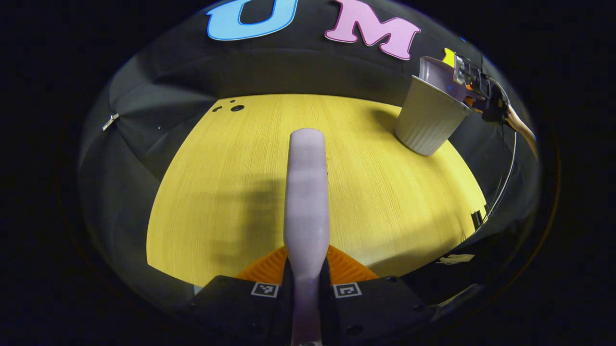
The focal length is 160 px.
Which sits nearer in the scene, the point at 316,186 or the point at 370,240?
the point at 316,186

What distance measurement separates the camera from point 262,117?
0.45 metres

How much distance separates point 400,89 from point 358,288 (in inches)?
31.30

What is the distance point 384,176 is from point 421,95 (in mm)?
285

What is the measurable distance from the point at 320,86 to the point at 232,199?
0.57m

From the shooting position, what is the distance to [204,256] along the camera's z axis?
19.3 cm

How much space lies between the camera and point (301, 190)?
0.12 m

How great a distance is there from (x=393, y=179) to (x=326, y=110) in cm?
35.7

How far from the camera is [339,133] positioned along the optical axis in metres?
0.42

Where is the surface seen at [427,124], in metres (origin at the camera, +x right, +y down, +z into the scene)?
(0.330, -0.161, 0.306)

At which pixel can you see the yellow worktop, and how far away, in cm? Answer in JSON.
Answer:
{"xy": [231, 192], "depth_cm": 28.0}

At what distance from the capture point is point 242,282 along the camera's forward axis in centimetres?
6.4

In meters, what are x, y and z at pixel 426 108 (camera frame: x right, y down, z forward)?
(0.319, -0.205, 0.281)

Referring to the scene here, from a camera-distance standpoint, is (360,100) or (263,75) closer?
(263,75)

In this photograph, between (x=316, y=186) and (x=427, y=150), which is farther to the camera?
(x=427, y=150)

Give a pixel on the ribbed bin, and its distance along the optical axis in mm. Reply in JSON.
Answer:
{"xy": [426, 122], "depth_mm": 306}

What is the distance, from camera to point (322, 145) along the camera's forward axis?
0.14 meters

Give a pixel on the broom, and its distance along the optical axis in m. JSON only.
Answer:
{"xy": [307, 192], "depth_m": 0.120}

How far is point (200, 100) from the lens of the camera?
48.0cm

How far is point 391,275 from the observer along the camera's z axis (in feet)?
0.63
